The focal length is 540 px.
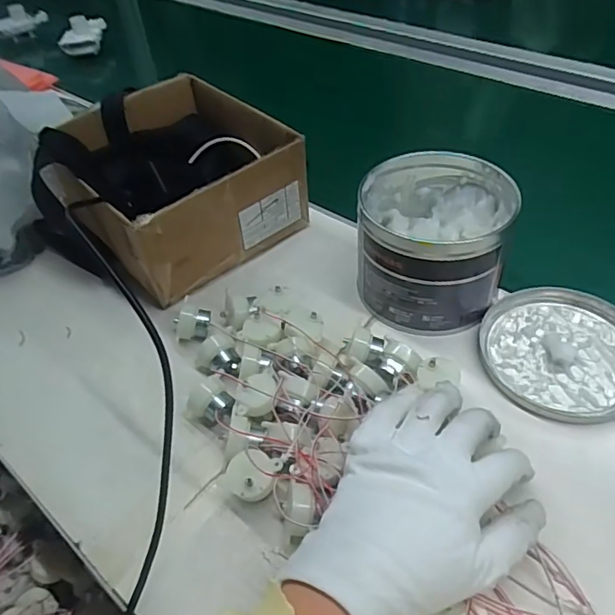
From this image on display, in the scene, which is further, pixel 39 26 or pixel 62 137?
pixel 39 26

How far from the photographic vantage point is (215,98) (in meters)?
0.584

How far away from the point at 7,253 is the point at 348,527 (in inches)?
17.97

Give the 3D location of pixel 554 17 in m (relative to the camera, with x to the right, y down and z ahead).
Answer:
(0.698, -0.819, 1.512)

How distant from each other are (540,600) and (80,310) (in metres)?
0.438

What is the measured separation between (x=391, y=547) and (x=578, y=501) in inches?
6.45

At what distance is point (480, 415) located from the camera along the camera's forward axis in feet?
1.130

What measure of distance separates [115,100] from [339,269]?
0.306 meters

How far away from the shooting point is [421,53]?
0.893 m

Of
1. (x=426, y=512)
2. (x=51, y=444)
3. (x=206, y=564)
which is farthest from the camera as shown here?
(x=51, y=444)

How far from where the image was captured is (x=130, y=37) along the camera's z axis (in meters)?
1.434

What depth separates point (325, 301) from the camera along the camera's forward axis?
481mm

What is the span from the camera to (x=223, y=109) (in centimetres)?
57.8

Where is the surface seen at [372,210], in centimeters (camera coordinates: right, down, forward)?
(6.0, -9.1, 50.0)

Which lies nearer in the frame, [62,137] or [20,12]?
[62,137]

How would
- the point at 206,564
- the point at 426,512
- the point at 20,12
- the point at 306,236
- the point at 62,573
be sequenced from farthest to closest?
the point at 20,12 → the point at 306,236 → the point at 62,573 → the point at 206,564 → the point at 426,512

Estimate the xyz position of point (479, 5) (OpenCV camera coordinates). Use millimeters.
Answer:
(336, -591, 1047)

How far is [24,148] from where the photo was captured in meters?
0.490

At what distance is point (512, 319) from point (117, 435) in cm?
34.1

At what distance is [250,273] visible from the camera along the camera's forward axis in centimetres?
52.9

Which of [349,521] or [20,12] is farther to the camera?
[20,12]

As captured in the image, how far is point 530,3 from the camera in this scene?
1.541 m

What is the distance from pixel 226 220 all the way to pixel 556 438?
0.324 metres
